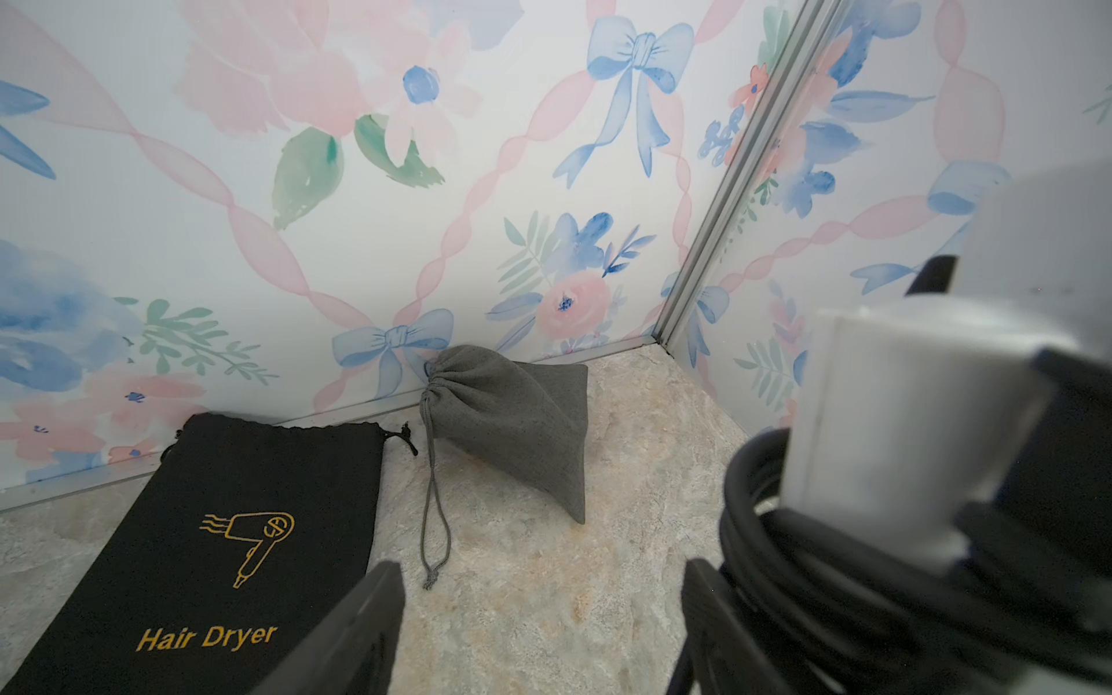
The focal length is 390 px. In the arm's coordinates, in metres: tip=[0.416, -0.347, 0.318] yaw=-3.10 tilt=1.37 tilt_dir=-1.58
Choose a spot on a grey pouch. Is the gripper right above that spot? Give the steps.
Grey pouch: pixel (517, 421)
Where the gripper would land: below the picture
Error right in the picture ~ 0.016 m
Error up in the picture ~ 0.239 m
Picture right, in the arm's axes = (cos(yaw), sin(yaw)) = (cos(-3.10), sin(-3.10)) = (-0.999, -0.042)
Picture up, in the arm's axes = (-sin(yaw), cos(yaw)) = (0.042, -0.999)
Move = error right * picture right + error up * picture up = 0.016 * (-0.999, -0.042) + 0.239 * (0.042, -0.999) = (-0.006, -0.239) m
Target = tip + move = (0.416, -0.347) + (-0.006, -0.239) = (0.410, -0.586) m
Distance to move = sqrt((-0.006)**2 + (-0.239)**2) = 0.239 m
Lined up (within 0.02 m)? 0.239 >= 0.02, so no
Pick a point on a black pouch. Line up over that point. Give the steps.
Black pouch: pixel (241, 542)
Where the gripper would land: below the picture
Error right in the picture ~ -0.213 m
Error up in the picture ~ 0.130 m
Picture right, in the arm's axes = (cos(yaw), sin(yaw)) = (cos(-3.10), sin(-3.10)) = (-0.999, -0.042)
Picture up, in the arm's axes = (-sin(yaw), cos(yaw)) = (0.042, -0.999)
Move = error right * picture right + error up * picture up = -0.213 * (-0.999, -0.042) + 0.130 * (0.042, -0.999) = (0.218, -0.121) m
Target = tip + move = (0.416, -0.347) + (0.218, -0.121) = (0.634, -0.468) m
Distance to move = sqrt(0.218**2 + (-0.121)**2) = 0.249 m
Lined up already (within 0.02 m)? 0.249 >= 0.02, so no
